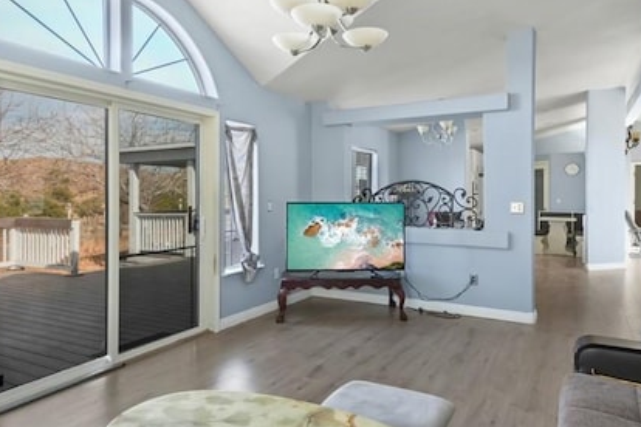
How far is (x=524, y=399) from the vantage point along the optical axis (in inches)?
119

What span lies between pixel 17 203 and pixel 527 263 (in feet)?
15.1

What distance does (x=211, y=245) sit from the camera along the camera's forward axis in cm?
458

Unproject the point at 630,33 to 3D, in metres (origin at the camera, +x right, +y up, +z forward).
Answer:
(3.67, 2.13, 5.13)

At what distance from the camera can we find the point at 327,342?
13.9 feet

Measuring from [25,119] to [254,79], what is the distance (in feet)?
8.04

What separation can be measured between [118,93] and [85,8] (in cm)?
69

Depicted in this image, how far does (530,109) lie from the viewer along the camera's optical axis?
4.64m

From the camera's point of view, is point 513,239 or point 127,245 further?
point 513,239

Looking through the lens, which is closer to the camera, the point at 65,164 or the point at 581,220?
the point at 65,164

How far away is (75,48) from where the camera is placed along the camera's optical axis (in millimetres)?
3341

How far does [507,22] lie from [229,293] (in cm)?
401

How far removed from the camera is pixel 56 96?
3.26m

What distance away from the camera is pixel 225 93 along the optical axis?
464 centimetres

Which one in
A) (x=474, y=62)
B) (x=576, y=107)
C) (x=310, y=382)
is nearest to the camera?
(x=310, y=382)

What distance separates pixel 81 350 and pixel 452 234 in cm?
381

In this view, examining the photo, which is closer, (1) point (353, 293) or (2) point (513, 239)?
(2) point (513, 239)

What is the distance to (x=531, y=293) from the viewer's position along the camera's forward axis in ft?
15.6

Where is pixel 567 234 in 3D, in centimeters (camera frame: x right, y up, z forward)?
(538, -44, 973)

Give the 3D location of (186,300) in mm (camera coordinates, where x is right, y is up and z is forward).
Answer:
(-1339, -867, 4618)

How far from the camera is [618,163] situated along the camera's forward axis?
25.7 feet

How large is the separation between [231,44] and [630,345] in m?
4.18

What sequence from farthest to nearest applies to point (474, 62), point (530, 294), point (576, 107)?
point (576, 107), point (474, 62), point (530, 294)
